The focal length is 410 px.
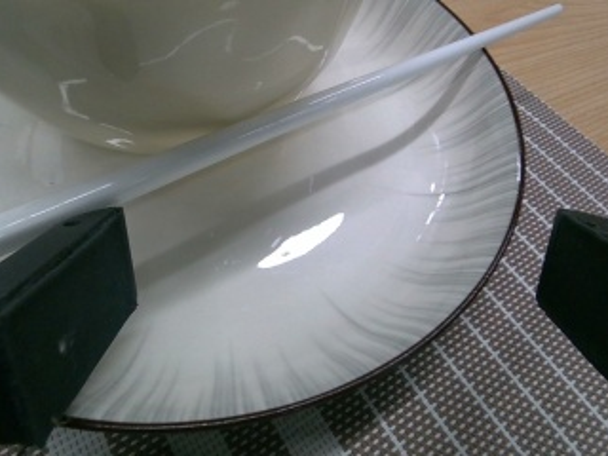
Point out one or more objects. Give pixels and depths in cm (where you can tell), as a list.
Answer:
- bowl (145, 57): 7.3 cm
- plate (335, 285): 11.1 cm
- stick (221, 143)

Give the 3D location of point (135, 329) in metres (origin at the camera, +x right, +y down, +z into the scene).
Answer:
(-0.041, 0.025, 0.101)

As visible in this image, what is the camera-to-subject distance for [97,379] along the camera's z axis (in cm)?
8.3

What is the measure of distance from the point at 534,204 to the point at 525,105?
5.3 centimetres

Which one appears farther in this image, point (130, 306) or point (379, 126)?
point (379, 126)

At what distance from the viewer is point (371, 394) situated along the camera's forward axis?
0.11 meters

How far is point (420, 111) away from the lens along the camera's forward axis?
14.6cm

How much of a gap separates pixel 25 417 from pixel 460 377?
0.323 ft

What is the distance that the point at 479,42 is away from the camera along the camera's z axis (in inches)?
5.40

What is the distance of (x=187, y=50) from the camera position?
7.3 cm

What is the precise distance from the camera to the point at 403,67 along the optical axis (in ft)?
0.45

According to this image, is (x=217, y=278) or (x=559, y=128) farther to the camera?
(x=559, y=128)

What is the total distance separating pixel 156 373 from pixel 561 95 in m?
0.19

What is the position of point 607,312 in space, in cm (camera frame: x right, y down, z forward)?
(5.3, 1.5, 7.1)

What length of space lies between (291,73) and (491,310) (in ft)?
0.29

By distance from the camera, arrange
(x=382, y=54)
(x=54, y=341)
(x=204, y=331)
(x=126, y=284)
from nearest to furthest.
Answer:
(x=54, y=341) → (x=126, y=284) → (x=204, y=331) → (x=382, y=54)

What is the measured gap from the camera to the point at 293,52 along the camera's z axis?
86mm

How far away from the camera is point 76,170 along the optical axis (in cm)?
12.4
